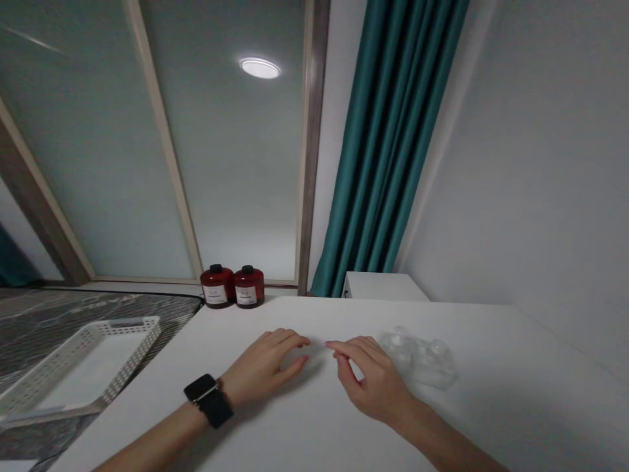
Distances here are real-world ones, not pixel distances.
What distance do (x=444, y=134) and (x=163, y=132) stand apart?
1.524 metres

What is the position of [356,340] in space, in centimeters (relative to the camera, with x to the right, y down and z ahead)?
(6.2, 20.2, 29.0)

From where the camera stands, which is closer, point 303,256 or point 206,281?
point 206,281

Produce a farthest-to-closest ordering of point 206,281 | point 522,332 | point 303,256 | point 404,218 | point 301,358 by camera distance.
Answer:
point 303,256 → point 404,218 → point 522,332 → point 206,281 → point 301,358

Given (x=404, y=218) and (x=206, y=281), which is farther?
(x=404, y=218)

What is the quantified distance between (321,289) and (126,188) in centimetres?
161.3

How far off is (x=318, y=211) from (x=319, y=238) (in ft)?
0.759

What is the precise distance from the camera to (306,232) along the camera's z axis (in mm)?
1388

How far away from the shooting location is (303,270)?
1.527 m

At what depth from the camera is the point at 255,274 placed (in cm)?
55.0

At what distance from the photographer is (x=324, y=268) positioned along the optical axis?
4.619 feet

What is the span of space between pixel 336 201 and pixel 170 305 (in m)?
0.957

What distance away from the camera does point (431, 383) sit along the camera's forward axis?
37.3cm

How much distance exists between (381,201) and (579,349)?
3.151ft

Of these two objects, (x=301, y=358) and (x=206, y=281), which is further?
(x=206, y=281)

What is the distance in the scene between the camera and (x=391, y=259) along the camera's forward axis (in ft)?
4.316

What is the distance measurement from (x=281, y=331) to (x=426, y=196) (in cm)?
125.0

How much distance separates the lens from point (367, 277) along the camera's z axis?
43.73 inches

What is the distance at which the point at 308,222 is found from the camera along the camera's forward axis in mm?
1342

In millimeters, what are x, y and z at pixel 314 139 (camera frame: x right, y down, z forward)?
(8, -681, 1110)

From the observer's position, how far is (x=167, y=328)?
70.9 cm

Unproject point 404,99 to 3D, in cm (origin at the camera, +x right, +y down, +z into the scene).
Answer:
(38.9, -78.1, 87.3)

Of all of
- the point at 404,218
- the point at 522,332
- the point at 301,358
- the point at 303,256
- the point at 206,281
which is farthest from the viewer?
the point at 303,256
